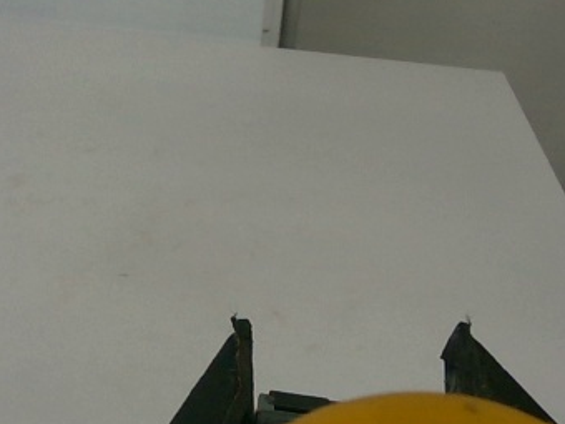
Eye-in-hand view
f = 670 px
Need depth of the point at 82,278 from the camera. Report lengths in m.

roughly 0.434 metres

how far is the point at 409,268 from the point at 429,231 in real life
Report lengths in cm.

roughly 4.7 centimetres

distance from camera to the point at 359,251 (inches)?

roughly 19.1 inches

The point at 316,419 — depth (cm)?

roughly 7.3 centimetres

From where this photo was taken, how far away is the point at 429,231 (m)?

roughly 0.512 metres

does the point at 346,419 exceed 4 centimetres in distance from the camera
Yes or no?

yes

